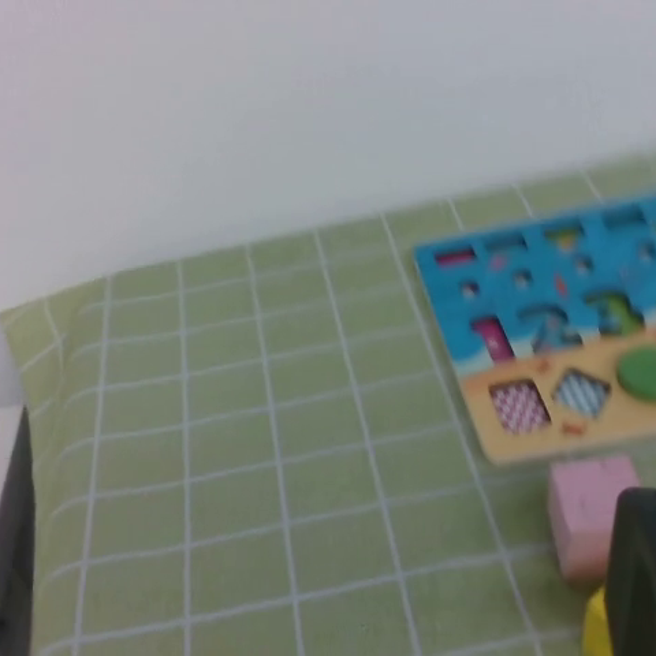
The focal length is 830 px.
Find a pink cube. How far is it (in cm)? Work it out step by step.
Location: (585, 488)
Endpoints: (593, 459), (593, 580)
Span in pixels = 580 - 459 = 121 px
Actual span ≈ 5.2 cm
Depth = focal length × actual span / span in pixels = 830 × 5.2 / 121 = 35.7 cm
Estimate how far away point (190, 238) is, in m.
0.601
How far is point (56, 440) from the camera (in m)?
0.492
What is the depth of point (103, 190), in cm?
56.8
